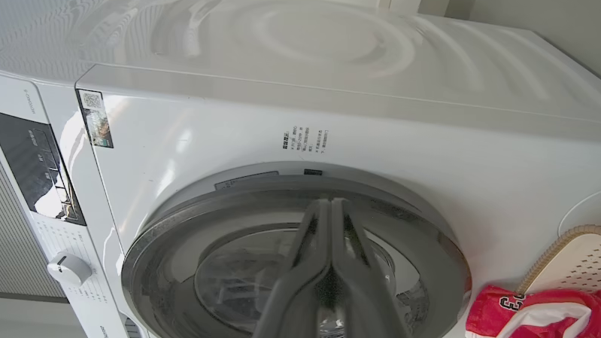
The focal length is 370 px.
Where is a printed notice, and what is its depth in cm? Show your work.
Location: (305, 138)
Edge pixels: (283, 137), (327, 142)
Apparent size = sqrt((327 - 283)^2 + (142 - 137)^2) = 44 px
True size: about 5.0 cm
Distance from the camera = focal length * true size / apparent size = 370 * 5.0 / 44 = 42.0 cm
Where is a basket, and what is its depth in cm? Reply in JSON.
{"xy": [595, 259], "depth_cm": 49.1}
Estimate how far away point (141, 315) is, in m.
0.540
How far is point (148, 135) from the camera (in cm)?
40.9
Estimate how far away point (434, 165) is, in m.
0.433
